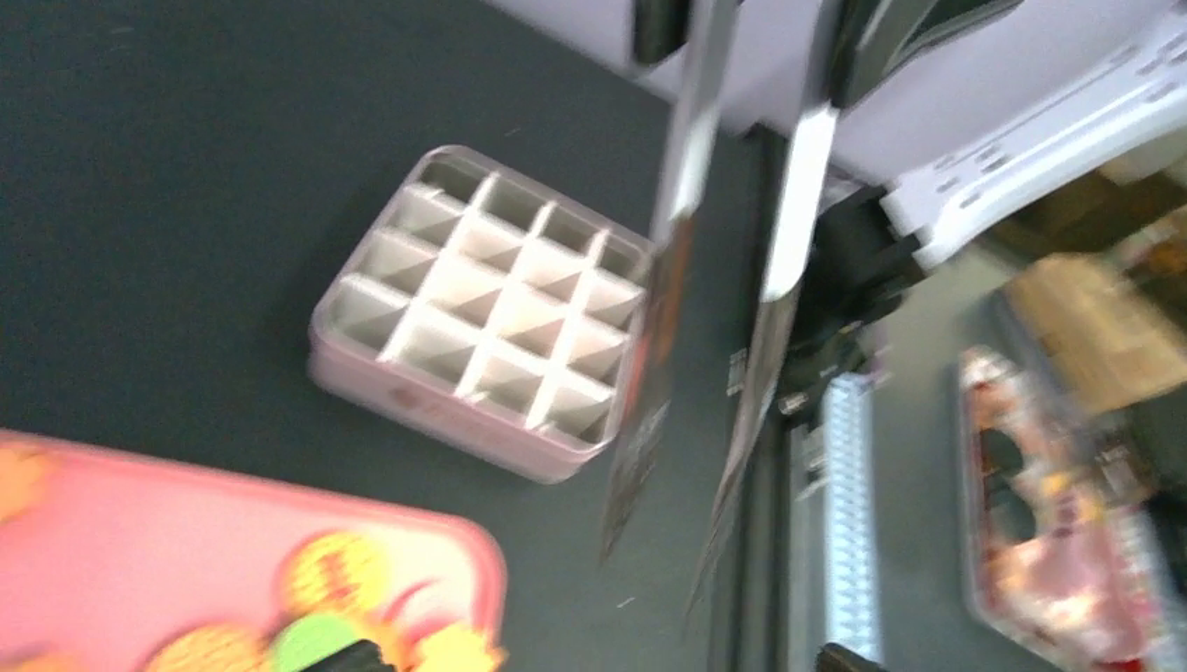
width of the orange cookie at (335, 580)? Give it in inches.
About 2.0 in
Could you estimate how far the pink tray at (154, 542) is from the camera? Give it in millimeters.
About 292 mm
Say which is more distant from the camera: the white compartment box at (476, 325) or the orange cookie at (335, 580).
The white compartment box
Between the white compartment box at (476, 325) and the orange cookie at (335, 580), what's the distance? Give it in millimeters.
About 170 mm
